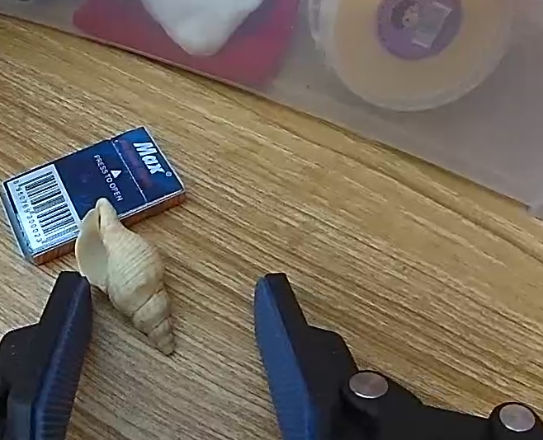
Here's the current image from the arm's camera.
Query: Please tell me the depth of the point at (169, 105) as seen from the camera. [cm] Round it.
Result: The point at (169, 105) sits about 17 cm away.
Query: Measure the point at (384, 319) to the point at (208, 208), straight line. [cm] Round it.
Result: Looks like 6 cm.
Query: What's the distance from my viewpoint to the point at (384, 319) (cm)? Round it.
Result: Approximately 14 cm.
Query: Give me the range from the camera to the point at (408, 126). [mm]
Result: 157 mm, roughly.
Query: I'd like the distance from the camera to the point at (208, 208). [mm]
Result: It's 146 mm away.
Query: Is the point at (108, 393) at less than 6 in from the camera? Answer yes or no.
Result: Yes.
